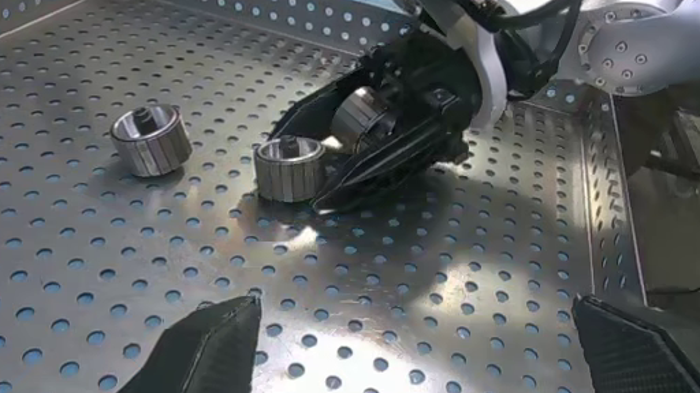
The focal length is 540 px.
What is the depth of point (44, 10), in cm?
36.6
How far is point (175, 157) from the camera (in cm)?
26.3
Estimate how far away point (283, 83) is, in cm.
35.4
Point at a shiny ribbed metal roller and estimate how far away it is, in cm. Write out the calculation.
Pixel: (291, 171)
Endpoints: (256, 169), (324, 169)
Apparent size = 324 - 256 = 68 px
Real size ≈ 3.3 cm
Depth = focal length · real size / apparent size = 540 · 3.3 / 68 = 26.2 cm
